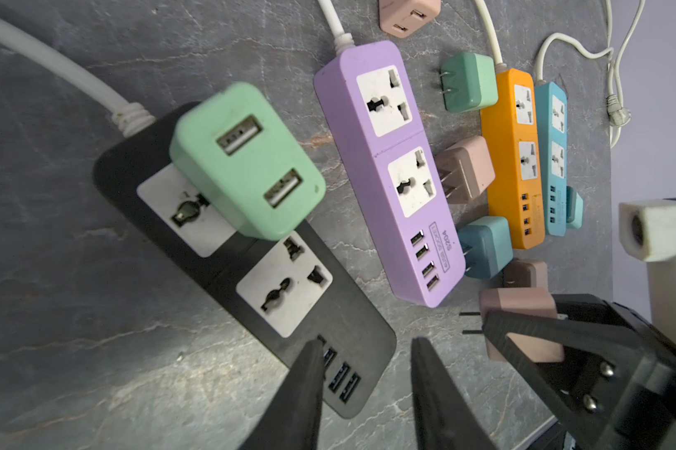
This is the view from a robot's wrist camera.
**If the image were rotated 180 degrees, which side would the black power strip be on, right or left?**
right

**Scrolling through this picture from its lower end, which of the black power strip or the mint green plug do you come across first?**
the black power strip

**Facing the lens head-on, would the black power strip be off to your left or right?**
right

